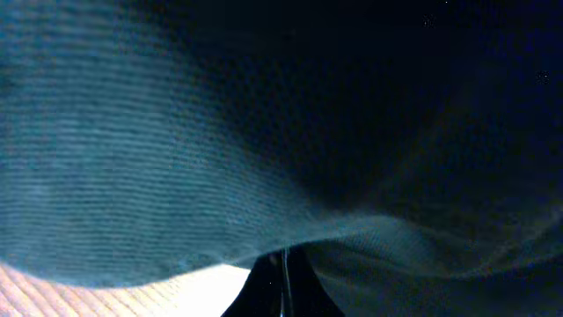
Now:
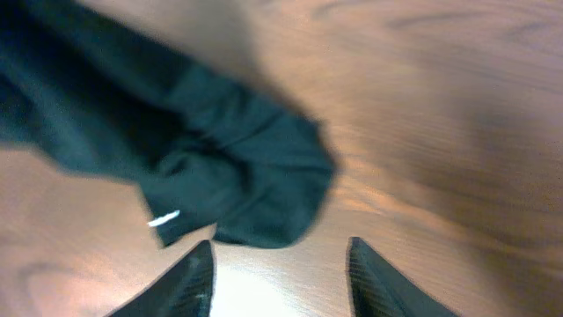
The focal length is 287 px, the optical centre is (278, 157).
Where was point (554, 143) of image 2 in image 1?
out of view
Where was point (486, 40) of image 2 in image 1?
out of view
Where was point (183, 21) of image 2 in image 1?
out of view
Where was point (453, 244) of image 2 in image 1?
out of view
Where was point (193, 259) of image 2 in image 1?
on the gripper
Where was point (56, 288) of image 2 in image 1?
out of view
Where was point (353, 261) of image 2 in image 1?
on the gripper
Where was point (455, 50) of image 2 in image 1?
out of view
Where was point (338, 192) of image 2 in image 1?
out of view
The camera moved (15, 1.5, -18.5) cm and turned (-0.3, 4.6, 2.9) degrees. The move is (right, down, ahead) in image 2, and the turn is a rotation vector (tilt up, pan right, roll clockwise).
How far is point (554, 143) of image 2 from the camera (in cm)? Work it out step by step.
Match in image 1: out of view, so can't triangulate
Depth ≈ 29.0 cm
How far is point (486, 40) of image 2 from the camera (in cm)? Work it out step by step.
Match in image 1: out of view, so can't triangulate
Depth ≈ 34.0 cm
